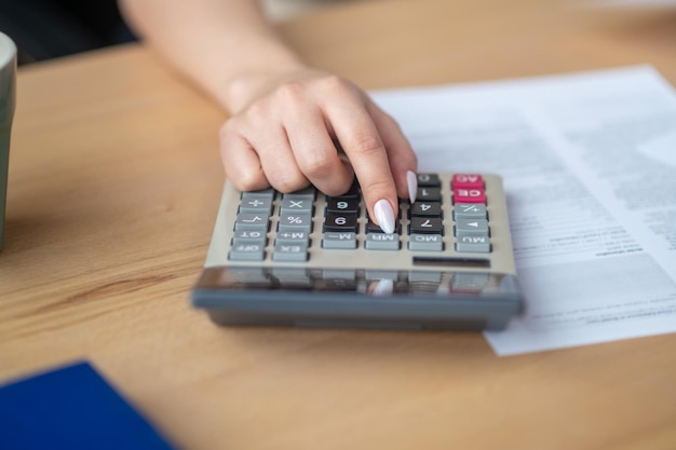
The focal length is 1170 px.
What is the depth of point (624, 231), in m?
0.606
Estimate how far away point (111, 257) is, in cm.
59.2
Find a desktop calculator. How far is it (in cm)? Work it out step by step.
Location: (364, 260)
Edge pixels: (205, 263), (510, 257)
Size in the image = √((510 − 205)² + (263 − 257)²) = 305 px
Actual size ≈ 14.3 cm
Distance = focal length × actual size / size in the image = 1170 × 14.3 / 305 = 54.9 cm
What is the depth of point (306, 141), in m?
0.595
